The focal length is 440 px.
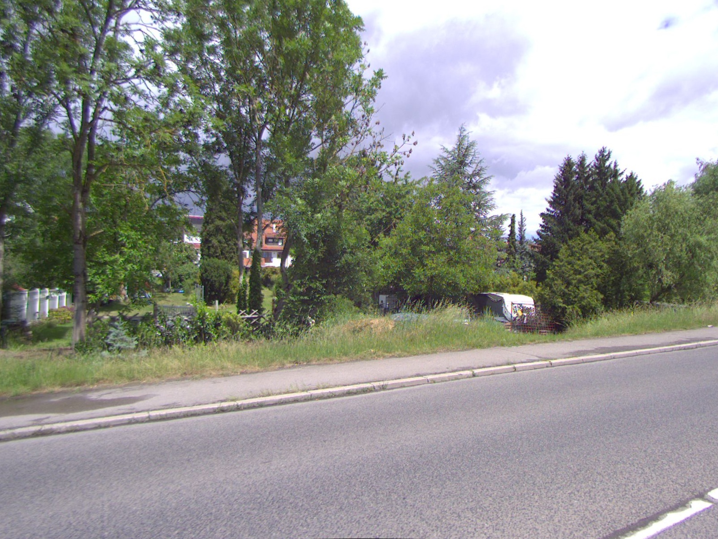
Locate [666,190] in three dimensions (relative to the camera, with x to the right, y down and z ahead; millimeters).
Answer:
(14517, -3597, 20552)

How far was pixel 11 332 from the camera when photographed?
1720 cm

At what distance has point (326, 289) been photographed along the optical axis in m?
12.1

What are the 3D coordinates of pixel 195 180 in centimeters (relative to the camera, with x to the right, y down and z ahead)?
(-803, -420, 2203)

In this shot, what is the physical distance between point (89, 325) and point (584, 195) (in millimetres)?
48916

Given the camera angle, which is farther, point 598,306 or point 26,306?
point 26,306

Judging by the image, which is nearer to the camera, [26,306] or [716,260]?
[716,260]

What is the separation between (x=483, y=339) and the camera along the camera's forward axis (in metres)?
10.7

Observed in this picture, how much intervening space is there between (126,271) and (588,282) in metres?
21.9

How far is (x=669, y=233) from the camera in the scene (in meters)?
20.9

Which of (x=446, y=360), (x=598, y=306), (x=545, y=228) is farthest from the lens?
(x=545, y=228)

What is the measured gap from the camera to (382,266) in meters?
25.9

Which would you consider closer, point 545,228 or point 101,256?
point 101,256

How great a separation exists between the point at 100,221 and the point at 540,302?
22.7 m

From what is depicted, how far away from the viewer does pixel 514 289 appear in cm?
3121

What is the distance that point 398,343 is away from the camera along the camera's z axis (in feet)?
32.0

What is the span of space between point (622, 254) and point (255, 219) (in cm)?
2011

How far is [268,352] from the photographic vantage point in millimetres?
8616

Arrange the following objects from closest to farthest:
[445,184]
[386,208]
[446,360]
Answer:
[446,360], [445,184], [386,208]

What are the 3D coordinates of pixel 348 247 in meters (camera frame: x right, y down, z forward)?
(-0.29, -0.60, 12.61)

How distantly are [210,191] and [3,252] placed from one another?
9.23 meters

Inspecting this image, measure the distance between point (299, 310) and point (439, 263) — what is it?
14.1 meters

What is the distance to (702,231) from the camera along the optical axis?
2017cm
